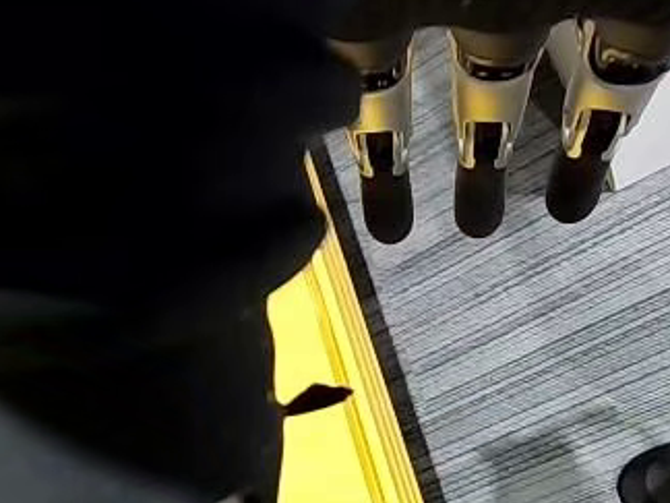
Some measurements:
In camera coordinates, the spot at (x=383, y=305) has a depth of 66.3 centimetres.
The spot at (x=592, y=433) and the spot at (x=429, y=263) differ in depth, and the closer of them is the spot at (x=592, y=433).
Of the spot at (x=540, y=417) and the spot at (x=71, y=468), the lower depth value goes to the spot at (x=71, y=468).
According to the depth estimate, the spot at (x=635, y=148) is 50.4 centimetres from the camera.
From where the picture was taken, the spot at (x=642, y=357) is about 52.3 centimetres away.
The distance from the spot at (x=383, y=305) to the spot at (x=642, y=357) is 26.9 centimetres.
